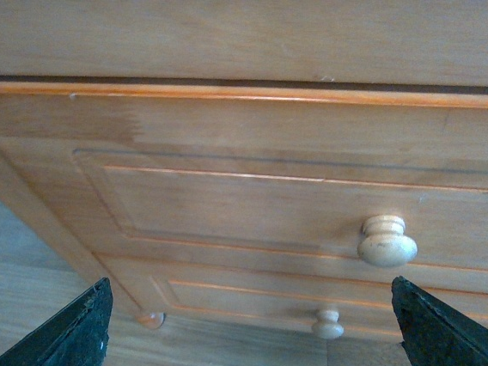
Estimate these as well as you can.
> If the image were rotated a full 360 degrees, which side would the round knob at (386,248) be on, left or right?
Right.
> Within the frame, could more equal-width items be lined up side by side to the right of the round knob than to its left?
No.
